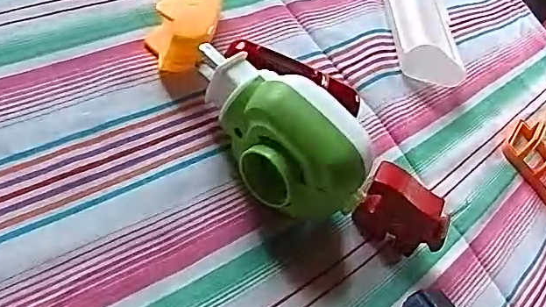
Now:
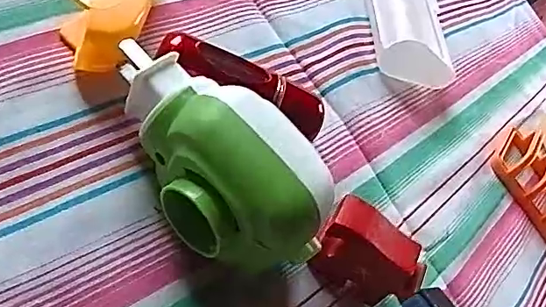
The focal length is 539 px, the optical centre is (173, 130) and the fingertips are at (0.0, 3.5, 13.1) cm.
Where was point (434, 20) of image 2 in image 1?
[446, 30]
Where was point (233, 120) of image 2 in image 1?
[296, 97]
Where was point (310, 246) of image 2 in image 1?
[357, 197]
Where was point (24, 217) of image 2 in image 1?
[131, 182]
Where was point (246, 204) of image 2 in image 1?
[310, 160]
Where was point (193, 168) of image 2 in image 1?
[267, 135]
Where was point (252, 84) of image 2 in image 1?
[305, 75]
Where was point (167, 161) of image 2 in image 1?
[244, 133]
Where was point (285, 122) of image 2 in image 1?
[334, 101]
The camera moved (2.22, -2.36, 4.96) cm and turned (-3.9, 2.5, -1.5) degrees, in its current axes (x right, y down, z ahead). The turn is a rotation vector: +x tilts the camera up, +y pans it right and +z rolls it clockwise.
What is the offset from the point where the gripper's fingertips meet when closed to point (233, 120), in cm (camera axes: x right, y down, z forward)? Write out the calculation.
Same point in image 1: (296, 97)
Lens distortion: small
Without the rotation = (296, 97) rotated by (3.9, -2.5, 1.5) degrees = (273, 63)
Parallax in y = 63 − 120 = -57 px
Pixels from centre = 63 − 130 = -67 px
Depth = (focal length × move down − pixels from centre × move ahead) ÷ parallax = (539 × (-2.36) − (-67) × 4.96) ÷ (-57) = (-1272.04 − (-332.32)) ÷ (-57) = -939.72 ÷ (-57) = 16.5 cm
Right of the camera = (x − centre x) × depth ÷ focal length = (233 − 173) × 16.5 ÷ 539 = 1.8 cm
Down from the camera = (y − centre y) × depth ÷ focal length = (120 − 130) × 16.5 ÷ 539 = -0.3 cm
From the fingertips = (right, down, depth) − fingertips = (1.8, -0.3, 16.5) − (0.0, 3.5, 13.1) = (1.8, -3.8, 3.4) cm
Between the fingers? no
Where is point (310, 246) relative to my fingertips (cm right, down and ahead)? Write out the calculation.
Same point in image 1: (357, 197)
Lens distortion: small
Without the rotation = (357, 197) rotated by (3.9, -2.5, 1.5) degrees = (329, 164)
Parallax in y = 164 − 246 = -82 px
Pixels from centre = 164 − 130 = 34 px
Depth = (focal length × move down − pixels from centre × move ahead) ÷ parallax = (539 × (-2.36) − 34 × 4.96) ÷ (-82) = (-1272.04 − 168.64) ÷ (-82) = -1440.68 ÷ (-82) = 17.6 cm
Right of the camera ≈ 4.7 cm
Down from the camera ≈ 3.9 cm
From the fingertips = (right, down, depth) − fingertips = (4.7, 3.9, 17.6) − (0.0, 3.5, 13.1) = (4.7, 0.4, 4.5) cm
Between the fingers? no
